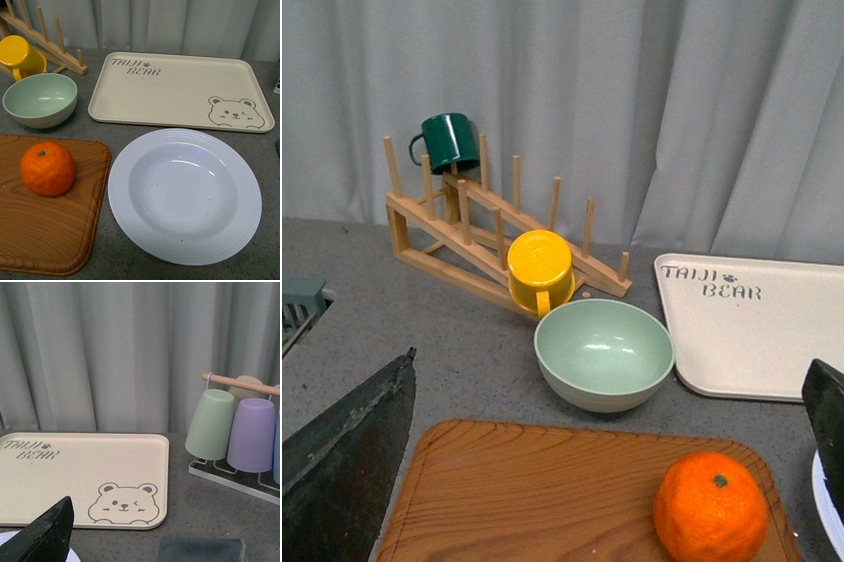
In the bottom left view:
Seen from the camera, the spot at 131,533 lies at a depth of 44.6 cm.
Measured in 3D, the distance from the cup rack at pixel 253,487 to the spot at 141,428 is 30.2 cm.
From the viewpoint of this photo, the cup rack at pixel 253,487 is 50.9 cm away.
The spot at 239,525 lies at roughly 44.6 cm from the camera.
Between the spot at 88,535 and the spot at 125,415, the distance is 32.1 cm.
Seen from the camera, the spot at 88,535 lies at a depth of 44.8 cm.
